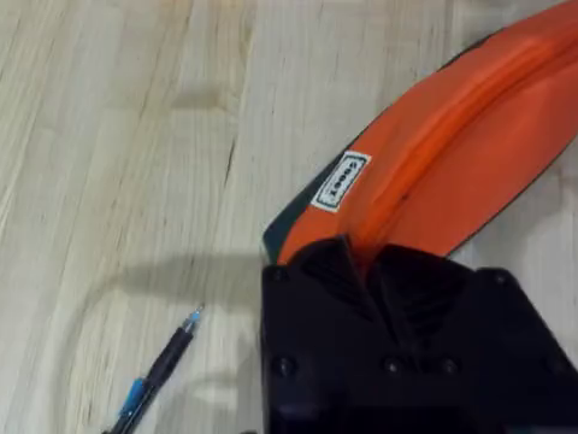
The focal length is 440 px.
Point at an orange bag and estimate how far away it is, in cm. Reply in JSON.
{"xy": [443, 160], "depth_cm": 20.4}
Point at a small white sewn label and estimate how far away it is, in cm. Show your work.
Pixel: (328, 198)
Edges: (322, 208), (358, 152)
Size in the image = √((358 − 322)² + (208 − 152)²) = 67 px
Real size ≈ 3.3 cm
Distance = focal length × real size ÷ size in the image = 440 × 3.3 ÷ 67 = 21.7 cm
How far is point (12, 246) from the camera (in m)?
0.28
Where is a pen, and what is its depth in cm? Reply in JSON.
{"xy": [146, 386], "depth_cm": 25.6}
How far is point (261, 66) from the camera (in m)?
0.30
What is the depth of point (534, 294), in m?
0.27
